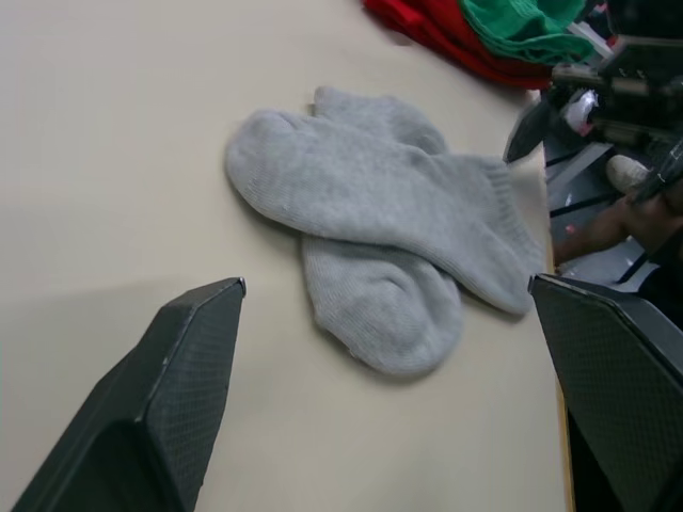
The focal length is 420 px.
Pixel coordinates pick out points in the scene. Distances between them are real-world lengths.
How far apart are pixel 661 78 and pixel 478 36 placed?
199 millimetres

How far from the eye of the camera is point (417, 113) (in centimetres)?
26.0

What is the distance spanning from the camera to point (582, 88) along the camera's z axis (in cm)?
26.5

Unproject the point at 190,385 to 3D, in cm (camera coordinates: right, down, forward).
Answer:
(-2.4, 2.1, 6.7)

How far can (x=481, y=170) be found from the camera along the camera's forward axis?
25.0 cm

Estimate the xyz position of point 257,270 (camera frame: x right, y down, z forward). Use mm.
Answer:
(-31, 6, 158)

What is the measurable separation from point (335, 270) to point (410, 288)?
0.118ft

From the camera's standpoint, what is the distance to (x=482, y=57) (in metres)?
0.401

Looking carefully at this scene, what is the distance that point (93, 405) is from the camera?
0.057 m

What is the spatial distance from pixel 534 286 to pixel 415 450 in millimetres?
79

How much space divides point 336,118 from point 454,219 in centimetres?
8.5

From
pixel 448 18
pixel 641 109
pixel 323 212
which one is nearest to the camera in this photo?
pixel 323 212

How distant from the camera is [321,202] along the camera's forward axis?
0.175m

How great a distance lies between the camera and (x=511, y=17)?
0.390m

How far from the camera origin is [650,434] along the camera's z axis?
0.062 meters

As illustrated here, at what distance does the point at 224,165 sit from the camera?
0.179 meters

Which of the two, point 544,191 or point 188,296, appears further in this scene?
point 544,191

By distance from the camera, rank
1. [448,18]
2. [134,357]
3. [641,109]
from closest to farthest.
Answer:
[134,357]
[641,109]
[448,18]

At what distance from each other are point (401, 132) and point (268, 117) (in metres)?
0.094

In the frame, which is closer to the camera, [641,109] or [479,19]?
[641,109]

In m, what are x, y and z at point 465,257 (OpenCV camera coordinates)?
(0.063, 0.001, 0.213)

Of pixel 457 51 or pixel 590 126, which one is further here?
pixel 457 51

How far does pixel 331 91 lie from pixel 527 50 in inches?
10.30
